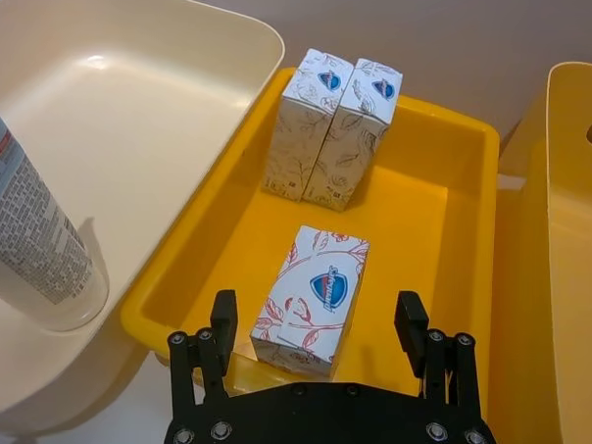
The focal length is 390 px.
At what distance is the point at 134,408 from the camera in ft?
0.740

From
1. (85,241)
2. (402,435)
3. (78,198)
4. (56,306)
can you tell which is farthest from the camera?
(78,198)

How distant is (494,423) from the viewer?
173mm

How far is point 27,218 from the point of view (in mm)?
183

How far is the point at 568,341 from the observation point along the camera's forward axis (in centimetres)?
27.9

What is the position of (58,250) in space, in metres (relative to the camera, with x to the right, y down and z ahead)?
(-0.126, 0.015, 0.202)

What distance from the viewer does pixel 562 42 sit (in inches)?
10.85

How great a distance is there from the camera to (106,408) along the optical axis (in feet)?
0.732

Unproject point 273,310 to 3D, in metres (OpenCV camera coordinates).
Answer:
(-0.009, 0.037, 0.162)

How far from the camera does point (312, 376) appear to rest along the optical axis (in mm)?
170

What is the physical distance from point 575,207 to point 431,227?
14.6 cm

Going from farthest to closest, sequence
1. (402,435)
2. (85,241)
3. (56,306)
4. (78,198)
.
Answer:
1. (78,198)
2. (85,241)
3. (56,306)
4. (402,435)

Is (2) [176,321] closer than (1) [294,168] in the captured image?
Yes

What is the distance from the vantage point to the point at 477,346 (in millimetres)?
195

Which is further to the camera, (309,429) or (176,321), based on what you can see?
(176,321)

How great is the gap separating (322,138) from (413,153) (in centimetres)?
10.9

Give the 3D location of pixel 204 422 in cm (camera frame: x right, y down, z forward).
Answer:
(-2.7, 5.9, 11.1)

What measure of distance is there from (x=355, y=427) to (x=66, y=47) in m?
0.440

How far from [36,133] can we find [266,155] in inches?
8.40

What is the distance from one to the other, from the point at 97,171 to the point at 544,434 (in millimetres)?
341

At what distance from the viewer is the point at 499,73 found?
0.305 metres

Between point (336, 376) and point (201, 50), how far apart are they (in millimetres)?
321

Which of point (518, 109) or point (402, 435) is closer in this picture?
point (402, 435)
